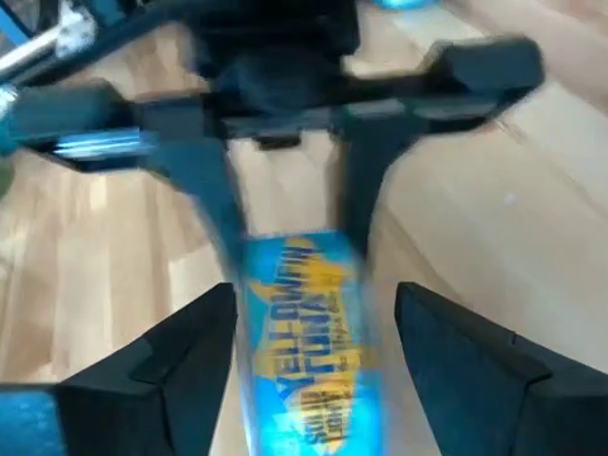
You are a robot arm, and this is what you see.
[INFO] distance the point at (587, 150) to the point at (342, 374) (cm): 18.6
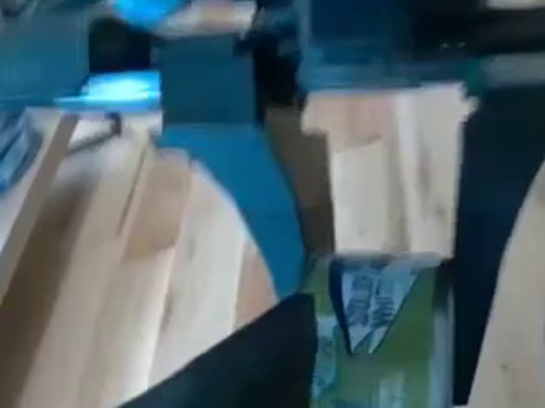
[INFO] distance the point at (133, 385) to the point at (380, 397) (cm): 20.7
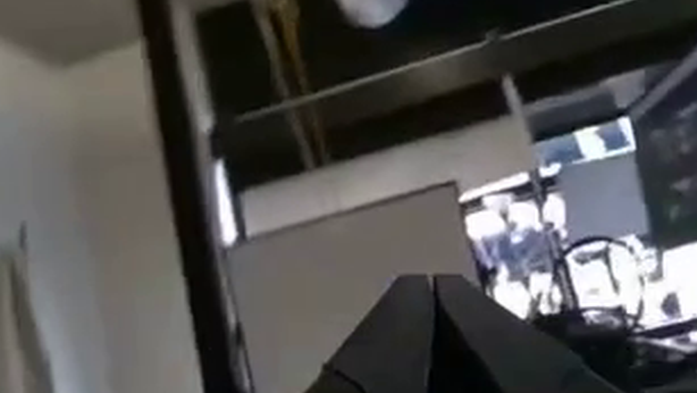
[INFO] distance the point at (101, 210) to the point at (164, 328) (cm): 50.4
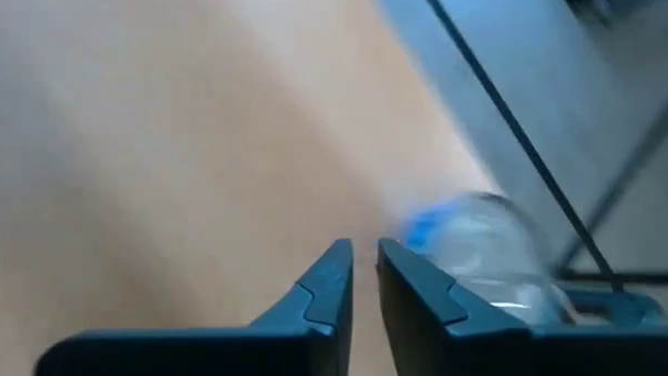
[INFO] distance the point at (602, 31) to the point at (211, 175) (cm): 278.6
